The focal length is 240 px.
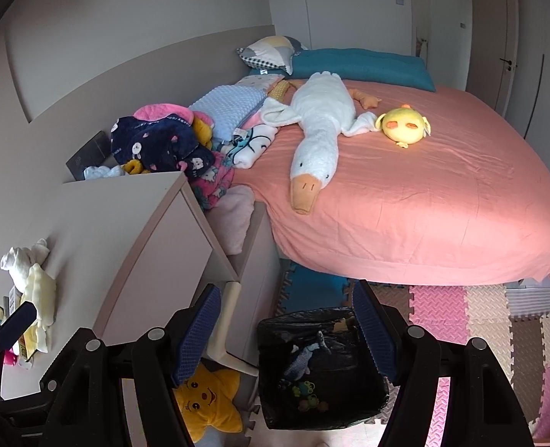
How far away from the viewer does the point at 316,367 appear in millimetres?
704

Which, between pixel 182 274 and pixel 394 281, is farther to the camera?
pixel 394 281

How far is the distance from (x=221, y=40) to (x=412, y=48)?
7.109 ft

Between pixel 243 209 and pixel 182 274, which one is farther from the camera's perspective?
pixel 243 209

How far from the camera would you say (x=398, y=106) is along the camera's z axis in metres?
1.01

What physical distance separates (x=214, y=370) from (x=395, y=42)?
3.22 meters

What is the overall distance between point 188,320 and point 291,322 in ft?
2.20

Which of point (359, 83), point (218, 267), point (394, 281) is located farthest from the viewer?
point (359, 83)

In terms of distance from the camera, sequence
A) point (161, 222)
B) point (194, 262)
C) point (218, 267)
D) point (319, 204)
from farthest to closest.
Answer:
point (319, 204) > point (218, 267) > point (194, 262) > point (161, 222)

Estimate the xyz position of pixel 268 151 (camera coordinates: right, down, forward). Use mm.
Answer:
(-25, -258, 820)

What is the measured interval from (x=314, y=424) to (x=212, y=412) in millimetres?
362

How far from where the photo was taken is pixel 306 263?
872 millimetres

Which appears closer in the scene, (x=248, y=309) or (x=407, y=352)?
(x=407, y=352)

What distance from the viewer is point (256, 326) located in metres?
0.71

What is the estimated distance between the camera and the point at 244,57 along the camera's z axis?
1357 millimetres

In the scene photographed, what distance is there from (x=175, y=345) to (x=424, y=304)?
1.02 metres

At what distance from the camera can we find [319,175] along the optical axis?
62.6cm

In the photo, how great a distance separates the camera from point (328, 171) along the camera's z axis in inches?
25.14

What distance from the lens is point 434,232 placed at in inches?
24.41

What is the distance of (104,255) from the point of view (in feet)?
0.80

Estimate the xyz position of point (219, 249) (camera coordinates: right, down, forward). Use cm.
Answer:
(-11.3, 5.2, 46.5)

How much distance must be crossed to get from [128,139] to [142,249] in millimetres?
467

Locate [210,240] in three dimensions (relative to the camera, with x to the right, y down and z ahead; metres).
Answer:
(-0.122, 0.031, 0.431)
